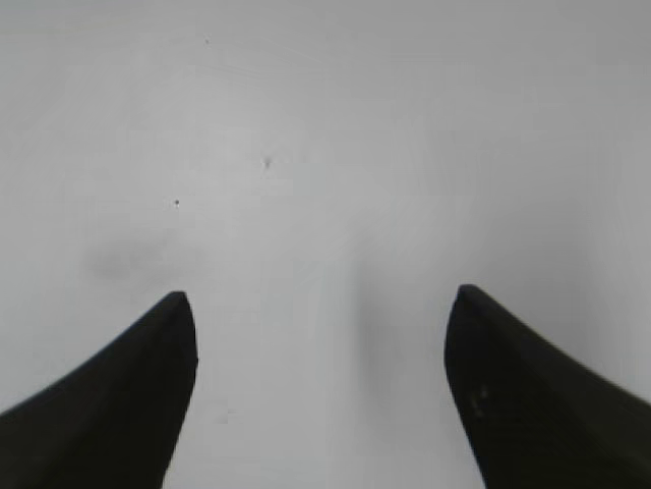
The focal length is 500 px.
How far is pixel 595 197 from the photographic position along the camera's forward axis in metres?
0.257

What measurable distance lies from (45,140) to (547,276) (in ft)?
0.908

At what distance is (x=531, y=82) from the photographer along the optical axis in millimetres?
257

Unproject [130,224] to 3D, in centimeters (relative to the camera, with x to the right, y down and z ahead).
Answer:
(-10.7, -0.1, 27.2)

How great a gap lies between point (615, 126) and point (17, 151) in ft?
1.034

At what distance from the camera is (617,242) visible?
25.8 cm

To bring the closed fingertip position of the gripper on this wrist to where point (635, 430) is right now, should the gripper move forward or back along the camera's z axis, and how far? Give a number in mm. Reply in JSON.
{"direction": "back", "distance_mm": 56}

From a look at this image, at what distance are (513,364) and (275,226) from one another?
19.3 cm

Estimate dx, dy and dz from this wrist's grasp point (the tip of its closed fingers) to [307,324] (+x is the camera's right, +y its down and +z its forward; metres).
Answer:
(-0.010, 0.027, 0.146)

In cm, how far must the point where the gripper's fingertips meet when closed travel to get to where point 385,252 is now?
14.7

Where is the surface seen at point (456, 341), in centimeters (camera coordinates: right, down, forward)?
(2.9, 2.6, 11.3)

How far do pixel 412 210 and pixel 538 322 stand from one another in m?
0.087

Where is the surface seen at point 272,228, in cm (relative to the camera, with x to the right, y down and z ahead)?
(-3.0, 0.1, 26.8)

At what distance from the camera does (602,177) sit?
0.843ft

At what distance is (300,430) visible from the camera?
0.268 m

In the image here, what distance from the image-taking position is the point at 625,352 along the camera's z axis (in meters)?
0.258

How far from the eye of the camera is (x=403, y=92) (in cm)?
26.1

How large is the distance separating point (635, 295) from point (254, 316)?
197 mm

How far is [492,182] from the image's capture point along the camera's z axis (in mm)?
260

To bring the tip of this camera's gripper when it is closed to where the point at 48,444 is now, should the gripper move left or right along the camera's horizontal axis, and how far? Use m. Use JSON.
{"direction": "left", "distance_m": 0.034}

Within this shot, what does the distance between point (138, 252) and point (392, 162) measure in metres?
0.145

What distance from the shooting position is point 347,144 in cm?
26.4
